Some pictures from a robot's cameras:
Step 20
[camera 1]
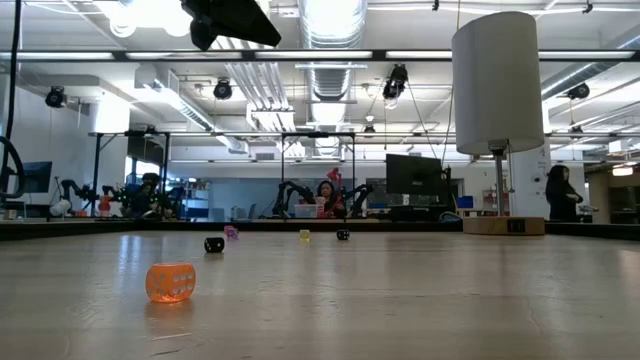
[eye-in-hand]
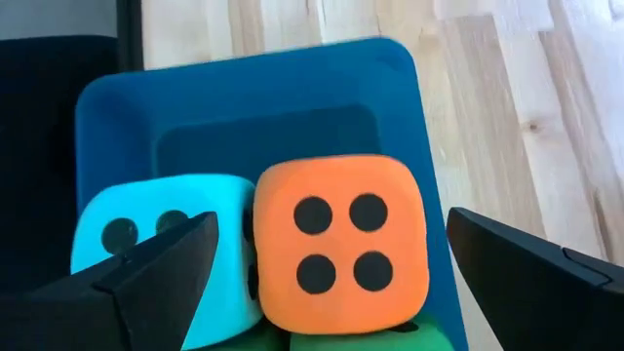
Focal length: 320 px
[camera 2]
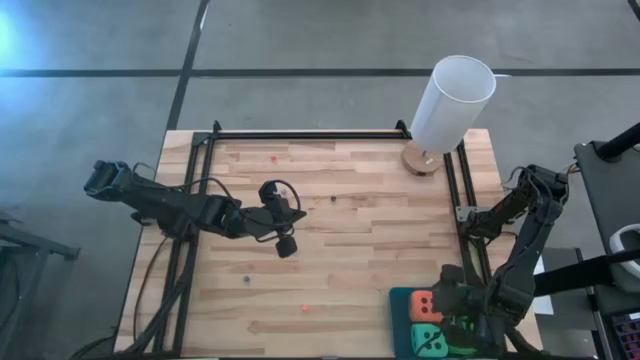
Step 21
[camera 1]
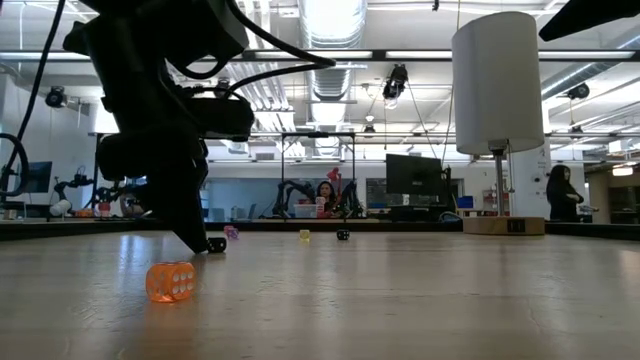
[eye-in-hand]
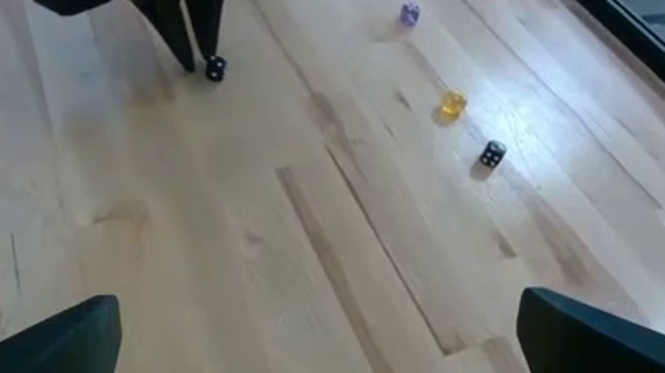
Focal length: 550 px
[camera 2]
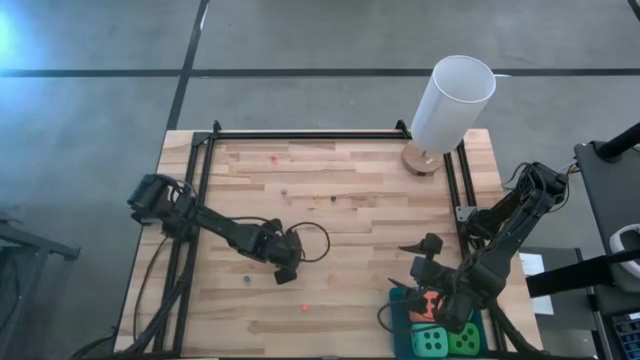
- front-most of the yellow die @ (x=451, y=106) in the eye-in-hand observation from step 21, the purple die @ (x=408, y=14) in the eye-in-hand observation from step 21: The yellow die
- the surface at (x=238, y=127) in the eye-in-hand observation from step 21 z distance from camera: 38.9 centimetres
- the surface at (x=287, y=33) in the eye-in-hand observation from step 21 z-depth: 47.4 centimetres
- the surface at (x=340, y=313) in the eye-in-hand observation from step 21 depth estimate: 31.4 centimetres
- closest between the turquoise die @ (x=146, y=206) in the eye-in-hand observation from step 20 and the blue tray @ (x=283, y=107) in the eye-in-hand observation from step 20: The turquoise die
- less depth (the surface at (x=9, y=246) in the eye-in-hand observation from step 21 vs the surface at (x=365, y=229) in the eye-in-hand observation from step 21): The surface at (x=9, y=246) in the eye-in-hand observation from step 21
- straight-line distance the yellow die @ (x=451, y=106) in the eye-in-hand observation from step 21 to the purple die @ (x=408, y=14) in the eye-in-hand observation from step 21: 11.8 centimetres
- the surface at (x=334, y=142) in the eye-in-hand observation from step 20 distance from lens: 23.4 centimetres
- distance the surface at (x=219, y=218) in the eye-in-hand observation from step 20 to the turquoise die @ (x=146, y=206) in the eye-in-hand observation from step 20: 3.4 centimetres
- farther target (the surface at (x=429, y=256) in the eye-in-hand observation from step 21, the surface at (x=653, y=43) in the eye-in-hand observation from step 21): The surface at (x=653, y=43) in the eye-in-hand observation from step 21
